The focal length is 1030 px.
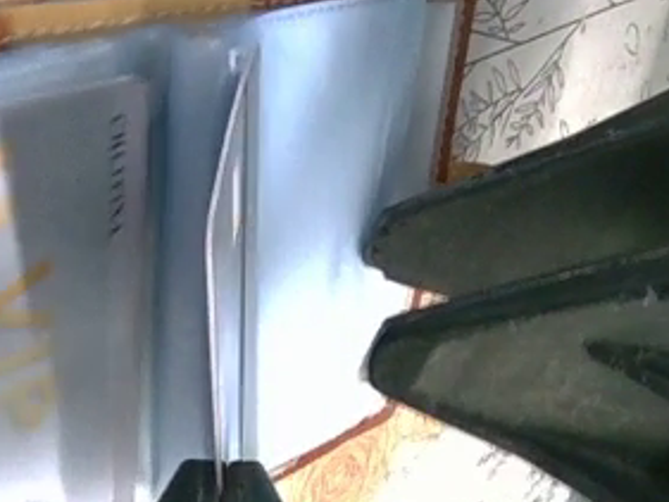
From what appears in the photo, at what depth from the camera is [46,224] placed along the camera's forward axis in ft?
0.467

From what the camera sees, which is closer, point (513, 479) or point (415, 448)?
point (415, 448)

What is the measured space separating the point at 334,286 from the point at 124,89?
6.8 cm

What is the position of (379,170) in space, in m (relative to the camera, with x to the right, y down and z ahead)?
(0.008, -0.015, 0.195)

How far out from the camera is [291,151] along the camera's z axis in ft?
0.570

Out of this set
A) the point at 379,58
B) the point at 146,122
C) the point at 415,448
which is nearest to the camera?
the point at 146,122

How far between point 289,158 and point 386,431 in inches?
3.90

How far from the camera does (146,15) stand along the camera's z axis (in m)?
0.149

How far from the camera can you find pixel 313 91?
173 mm

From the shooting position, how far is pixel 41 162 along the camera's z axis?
139 millimetres

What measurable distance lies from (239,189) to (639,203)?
0.242ft

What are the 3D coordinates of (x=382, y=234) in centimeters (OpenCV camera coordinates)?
(0.8, -0.3, 19.5)

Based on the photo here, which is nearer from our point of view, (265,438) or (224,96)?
(224,96)

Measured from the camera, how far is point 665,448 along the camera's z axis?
0.165 meters

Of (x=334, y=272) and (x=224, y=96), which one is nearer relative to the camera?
(x=224, y=96)

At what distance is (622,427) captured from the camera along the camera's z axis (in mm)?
164

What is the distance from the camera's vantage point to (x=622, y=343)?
15.4cm

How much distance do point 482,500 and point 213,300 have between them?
0.175m

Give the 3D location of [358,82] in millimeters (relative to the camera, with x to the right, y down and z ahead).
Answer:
(3, -29, 181)

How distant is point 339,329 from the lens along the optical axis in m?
0.206

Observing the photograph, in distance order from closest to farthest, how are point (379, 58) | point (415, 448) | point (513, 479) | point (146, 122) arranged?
point (146, 122)
point (379, 58)
point (415, 448)
point (513, 479)

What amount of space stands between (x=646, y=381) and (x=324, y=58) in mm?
72
